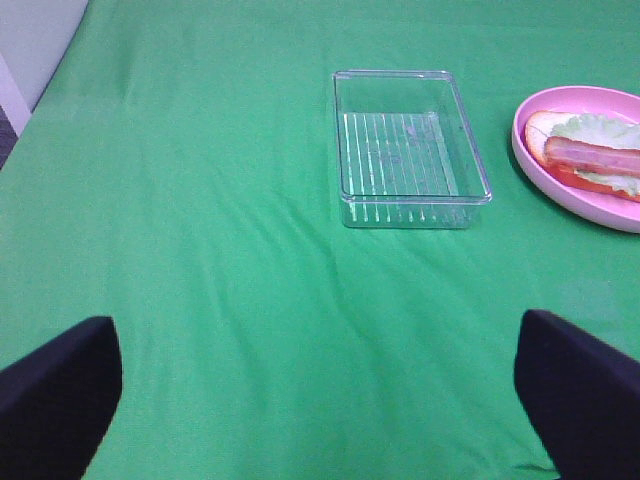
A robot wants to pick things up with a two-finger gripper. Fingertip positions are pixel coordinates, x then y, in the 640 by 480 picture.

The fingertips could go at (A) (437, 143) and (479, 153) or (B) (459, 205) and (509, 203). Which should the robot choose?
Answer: A

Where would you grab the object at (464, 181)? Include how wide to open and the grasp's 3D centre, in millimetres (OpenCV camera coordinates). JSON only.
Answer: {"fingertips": [[433, 152], [481, 139]], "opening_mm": 59, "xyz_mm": [148, -76, 522]}

